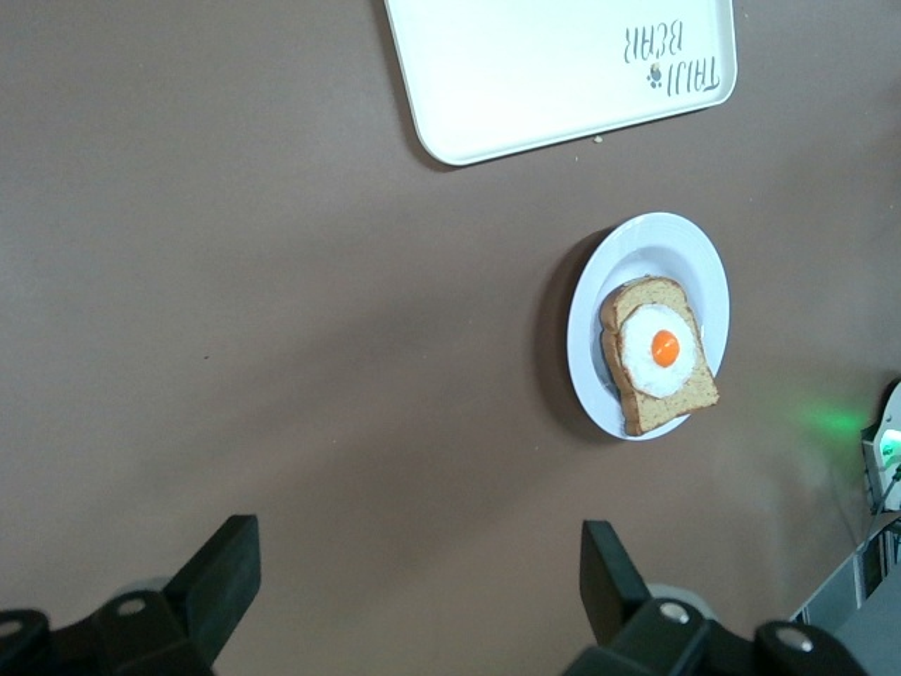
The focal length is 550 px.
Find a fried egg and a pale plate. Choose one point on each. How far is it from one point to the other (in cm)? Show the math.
Fried egg: pixel (660, 354), depth ≈ 51.2 cm
Pale plate: pixel (584, 354), depth ≈ 48.9 cm
Offset across the image ≈ 7.7 cm
Depth offset = 51.2 - 48.9 = 2.3 cm
Straight-line distance = sqrt(offset across the image^2 + depth offset^2) = sqrt(7.7^2 + 2.3^2) = 8.0 cm
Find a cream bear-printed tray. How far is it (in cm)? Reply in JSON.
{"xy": [535, 72], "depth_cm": 45.8}
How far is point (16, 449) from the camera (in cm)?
32.4
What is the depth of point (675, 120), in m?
0.545
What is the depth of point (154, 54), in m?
0.330
